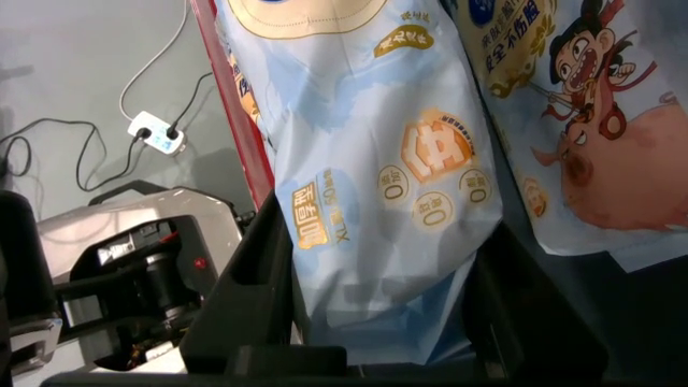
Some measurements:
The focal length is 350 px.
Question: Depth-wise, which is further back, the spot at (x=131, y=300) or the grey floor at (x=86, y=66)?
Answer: grey floor at (x=86, y=66)

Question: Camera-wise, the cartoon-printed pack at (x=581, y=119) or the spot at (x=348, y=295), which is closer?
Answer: spot at (x=348, y=295)

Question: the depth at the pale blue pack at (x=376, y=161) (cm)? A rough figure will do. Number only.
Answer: 8

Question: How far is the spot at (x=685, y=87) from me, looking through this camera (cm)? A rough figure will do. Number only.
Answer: 10

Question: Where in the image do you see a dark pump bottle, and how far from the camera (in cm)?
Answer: Not in view

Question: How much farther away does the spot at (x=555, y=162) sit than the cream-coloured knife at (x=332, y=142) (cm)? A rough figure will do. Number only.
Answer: Can't see any cream-coloured knife

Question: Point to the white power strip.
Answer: (x=157, y=132)

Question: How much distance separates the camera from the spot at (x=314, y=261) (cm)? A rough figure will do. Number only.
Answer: 8

